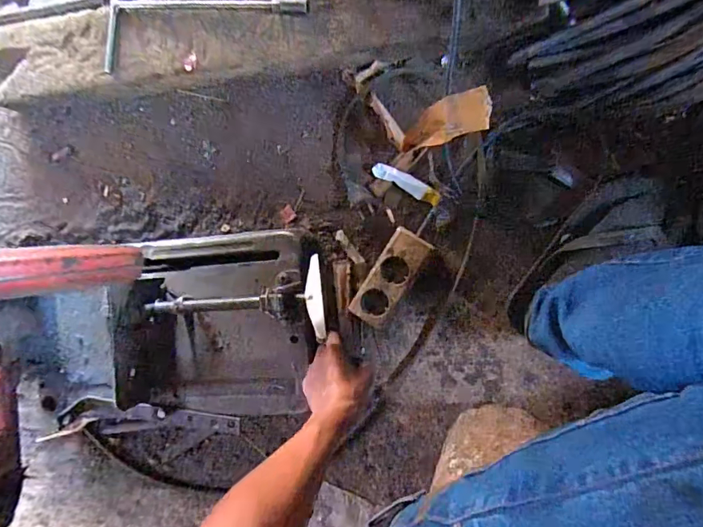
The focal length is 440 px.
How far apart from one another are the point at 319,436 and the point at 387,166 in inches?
14.67

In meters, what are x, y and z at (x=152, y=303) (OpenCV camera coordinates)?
(-0.265, 0.055, 0.639)

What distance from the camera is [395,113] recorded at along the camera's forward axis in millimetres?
660

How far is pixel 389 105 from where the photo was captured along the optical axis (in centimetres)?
65.6

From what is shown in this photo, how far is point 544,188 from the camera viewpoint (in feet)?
1.950

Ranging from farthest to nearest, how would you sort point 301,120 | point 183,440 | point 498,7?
point 183,440 > point 301,120 > point 498,7

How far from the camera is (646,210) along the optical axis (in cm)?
52.5

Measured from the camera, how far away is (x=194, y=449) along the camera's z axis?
756 mm

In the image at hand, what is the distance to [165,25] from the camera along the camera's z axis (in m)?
0.668

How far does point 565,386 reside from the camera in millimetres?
586

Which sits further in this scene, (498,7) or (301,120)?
(301,120)

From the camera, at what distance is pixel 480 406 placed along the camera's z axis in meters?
0.626

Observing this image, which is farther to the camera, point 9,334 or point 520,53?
point 520,53

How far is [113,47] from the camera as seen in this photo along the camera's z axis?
0.700 metres

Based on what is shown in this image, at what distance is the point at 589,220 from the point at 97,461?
87.6 centimetres

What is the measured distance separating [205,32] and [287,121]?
16.0 cm

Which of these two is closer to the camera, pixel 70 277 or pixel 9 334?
pixel 70 277

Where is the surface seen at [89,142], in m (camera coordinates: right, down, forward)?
(-0.415, -0.194, 0.766)

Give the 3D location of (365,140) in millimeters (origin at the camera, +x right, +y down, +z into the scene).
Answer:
(23, -181, 657)

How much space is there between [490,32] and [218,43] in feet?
1.243

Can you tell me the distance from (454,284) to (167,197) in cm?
47.9

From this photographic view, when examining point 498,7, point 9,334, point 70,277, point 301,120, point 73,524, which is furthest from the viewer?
point 73,524

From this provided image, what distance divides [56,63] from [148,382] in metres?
0.510
